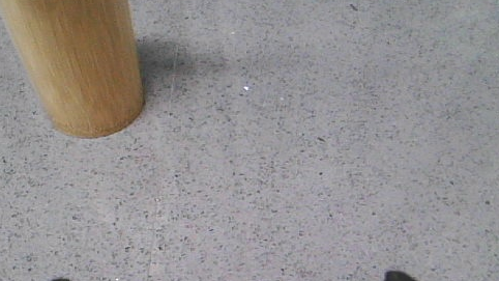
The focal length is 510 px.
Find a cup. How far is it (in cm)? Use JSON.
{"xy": [67, 19], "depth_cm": 30.9}
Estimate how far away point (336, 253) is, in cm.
34.2
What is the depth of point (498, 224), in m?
0.356
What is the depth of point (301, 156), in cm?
39.2
